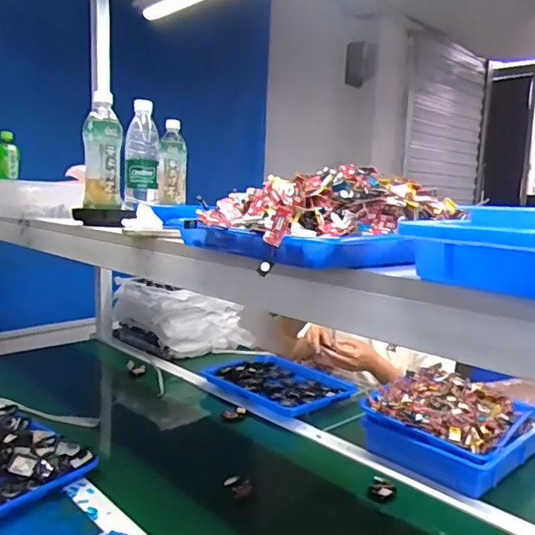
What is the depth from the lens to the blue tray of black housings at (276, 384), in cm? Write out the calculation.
Edge pixels: (202, 371), (357, 390)
True size parallel to the image plane ≈ 38.9 cm
Apparent size = √((357 − 202)² + (390 − 371)²) = 156 px
Focal length ≈ 510 px
Distance from the camera = focal length × true size / apparent size = 510 × 38.9 / 156 = 127.2 cm
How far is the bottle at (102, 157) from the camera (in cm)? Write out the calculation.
Edge pixels: (102, 92), (102, 208)
True size parallel to the image plane ≈ 19.9 cm
Apparent size = 208 − 92 = 116 px
Distance from the camera = focal length × true size / apparent size = 510 × 19.9 / 116 = 87.5 cm
